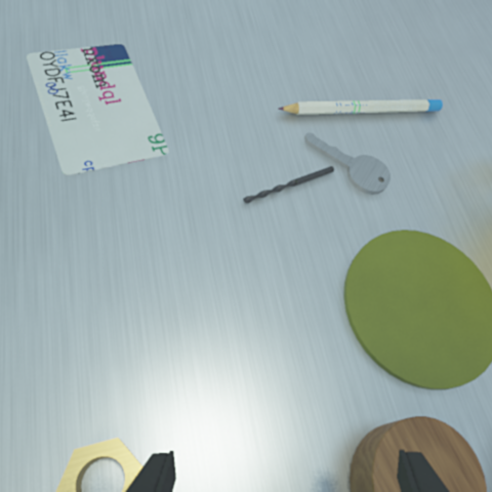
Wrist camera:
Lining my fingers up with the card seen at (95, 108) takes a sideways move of ten centimetres to the left.
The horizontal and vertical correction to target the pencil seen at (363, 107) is five centimetres to the right and ten centimetres up.
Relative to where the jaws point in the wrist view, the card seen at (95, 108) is ten centimetres up.
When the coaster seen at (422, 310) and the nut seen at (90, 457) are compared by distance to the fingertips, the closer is the nut.
